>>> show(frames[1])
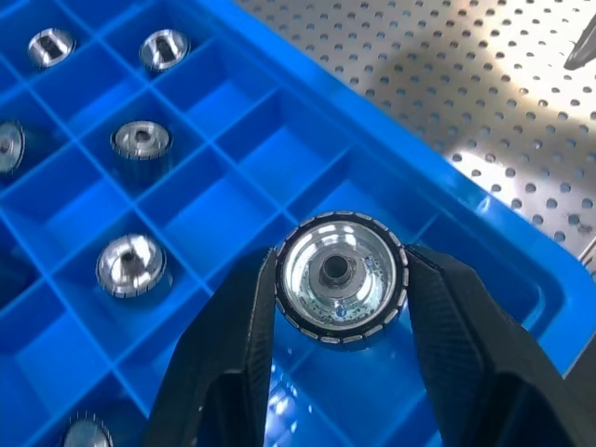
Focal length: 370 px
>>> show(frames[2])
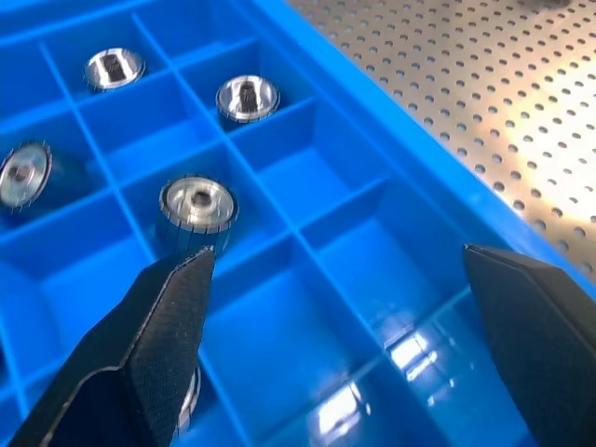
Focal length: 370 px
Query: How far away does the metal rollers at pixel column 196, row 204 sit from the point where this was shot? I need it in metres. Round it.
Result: 0.16 m
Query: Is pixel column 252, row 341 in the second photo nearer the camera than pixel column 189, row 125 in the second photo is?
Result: yes
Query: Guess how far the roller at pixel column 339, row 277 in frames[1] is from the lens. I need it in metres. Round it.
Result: 0.10 m
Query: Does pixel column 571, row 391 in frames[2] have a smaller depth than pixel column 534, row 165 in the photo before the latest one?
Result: yes
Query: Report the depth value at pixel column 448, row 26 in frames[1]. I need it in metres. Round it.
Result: 0.27 m
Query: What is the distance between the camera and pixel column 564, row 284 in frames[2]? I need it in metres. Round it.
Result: 0.07 m
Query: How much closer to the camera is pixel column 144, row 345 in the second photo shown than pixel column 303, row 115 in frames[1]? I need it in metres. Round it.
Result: 0.14 m
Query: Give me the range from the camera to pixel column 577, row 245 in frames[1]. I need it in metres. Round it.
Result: 0.20 m
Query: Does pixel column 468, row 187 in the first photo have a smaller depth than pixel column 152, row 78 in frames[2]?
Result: yes
